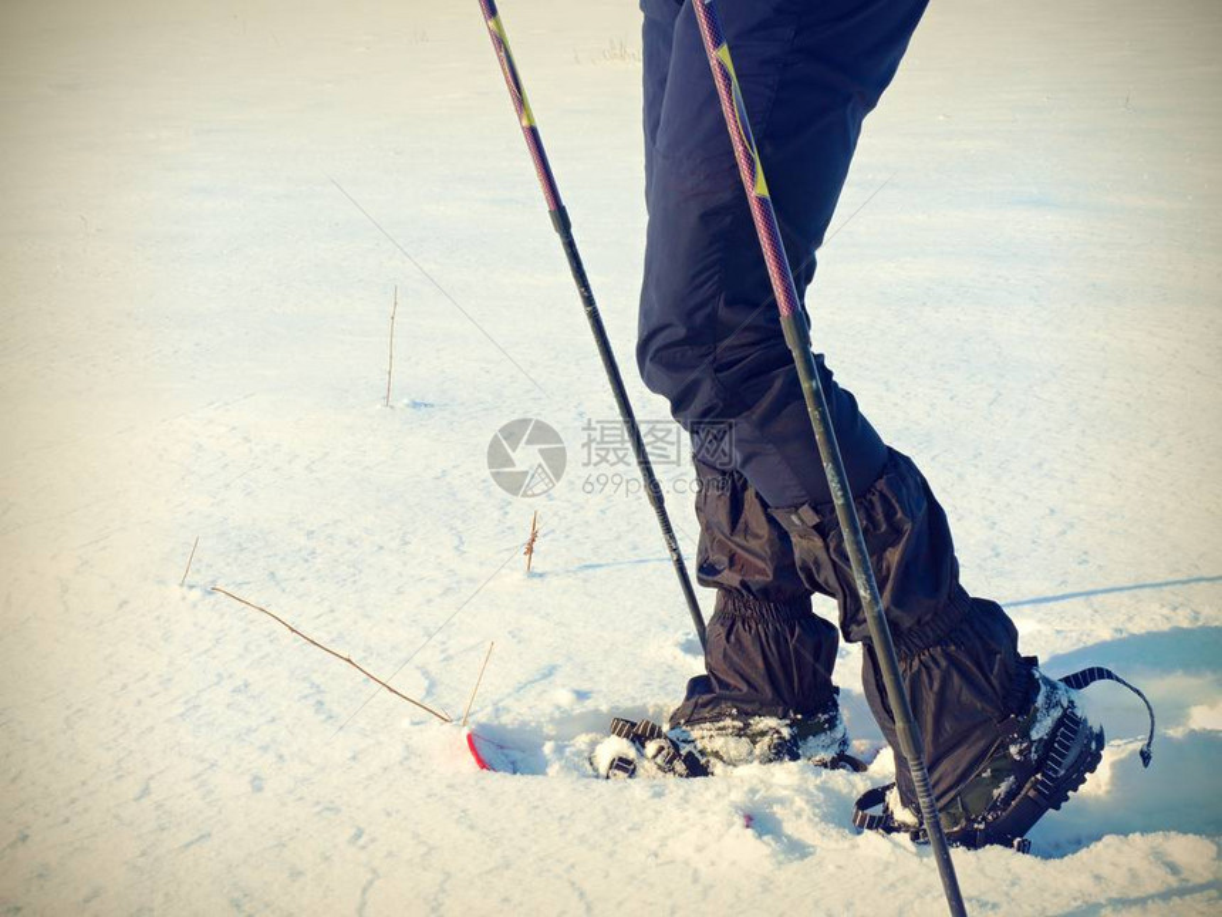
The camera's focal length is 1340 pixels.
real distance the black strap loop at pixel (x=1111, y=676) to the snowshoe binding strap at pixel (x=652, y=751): 0.50 meters
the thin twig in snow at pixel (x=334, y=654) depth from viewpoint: 1.57 meters
